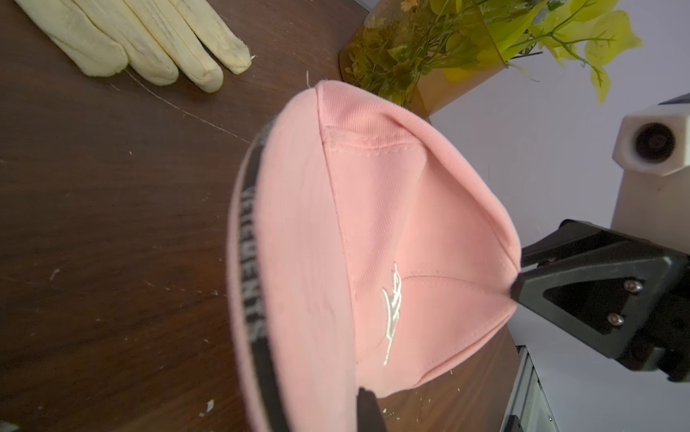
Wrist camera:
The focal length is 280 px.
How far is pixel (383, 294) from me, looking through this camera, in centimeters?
13.9 centimeters.
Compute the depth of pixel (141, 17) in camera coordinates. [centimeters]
20.1 centimeters.
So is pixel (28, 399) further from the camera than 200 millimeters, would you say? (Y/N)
N.
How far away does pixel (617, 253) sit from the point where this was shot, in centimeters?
16.5 centimeters.
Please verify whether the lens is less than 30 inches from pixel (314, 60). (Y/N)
Y.
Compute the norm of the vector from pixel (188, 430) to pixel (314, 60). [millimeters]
374 millimeters.
